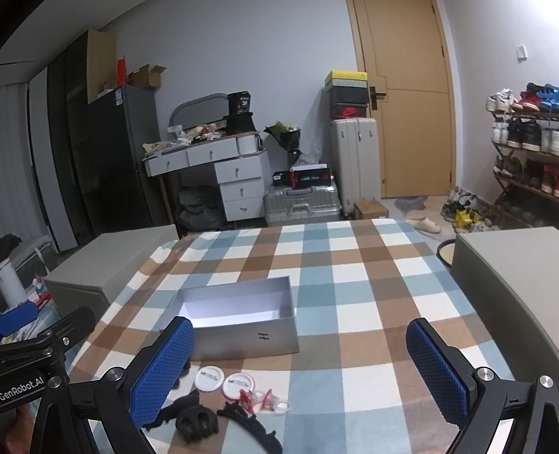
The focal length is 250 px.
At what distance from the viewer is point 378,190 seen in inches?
65.79

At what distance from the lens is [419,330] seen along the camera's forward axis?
0.280 ft

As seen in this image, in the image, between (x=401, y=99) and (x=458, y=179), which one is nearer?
(x=401, y=99)

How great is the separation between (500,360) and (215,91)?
240.7 centimetres

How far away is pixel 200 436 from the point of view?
0.612ft

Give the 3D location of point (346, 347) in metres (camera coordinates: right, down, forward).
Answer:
(0.087, 0.157, 0.297)

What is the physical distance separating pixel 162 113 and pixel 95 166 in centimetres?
80.7

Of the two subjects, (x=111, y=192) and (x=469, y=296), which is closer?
(x=469, y=296)

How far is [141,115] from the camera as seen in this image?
183.1 centimetres

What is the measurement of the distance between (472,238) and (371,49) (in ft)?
6.813

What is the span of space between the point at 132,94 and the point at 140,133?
0.371 metres

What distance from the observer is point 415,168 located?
2051mm

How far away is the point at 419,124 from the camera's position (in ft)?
6.192

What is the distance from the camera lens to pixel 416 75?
171.6 cm

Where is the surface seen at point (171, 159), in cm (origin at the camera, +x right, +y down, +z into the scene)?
(-83.7, -52.2, 177.7)

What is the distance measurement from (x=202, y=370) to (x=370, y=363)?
0.218 m

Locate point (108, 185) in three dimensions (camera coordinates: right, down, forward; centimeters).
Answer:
(-155.7, -40.0, 190.2)

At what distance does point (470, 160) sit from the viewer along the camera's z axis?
5.777 feet

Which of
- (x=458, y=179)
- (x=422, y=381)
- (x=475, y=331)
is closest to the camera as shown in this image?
(x=422, y=381)

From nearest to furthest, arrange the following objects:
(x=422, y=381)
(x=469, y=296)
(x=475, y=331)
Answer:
1. (x=422, y=381)
2. (x=475, y=331)
3. (x=469, y=296)

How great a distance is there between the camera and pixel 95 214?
81.36 inches

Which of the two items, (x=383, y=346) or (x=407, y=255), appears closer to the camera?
(x=383, y=346)

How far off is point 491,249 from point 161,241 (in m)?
0.826
